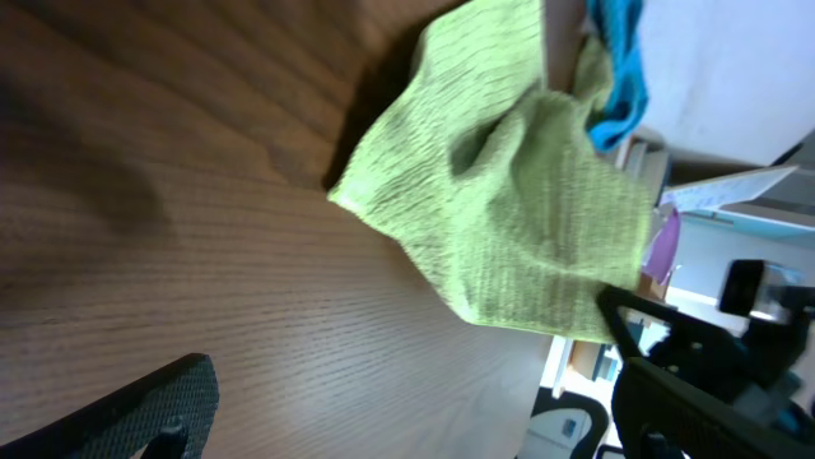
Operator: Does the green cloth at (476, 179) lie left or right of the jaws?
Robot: I'd say right.
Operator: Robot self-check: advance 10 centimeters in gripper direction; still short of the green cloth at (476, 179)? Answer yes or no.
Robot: Yes.
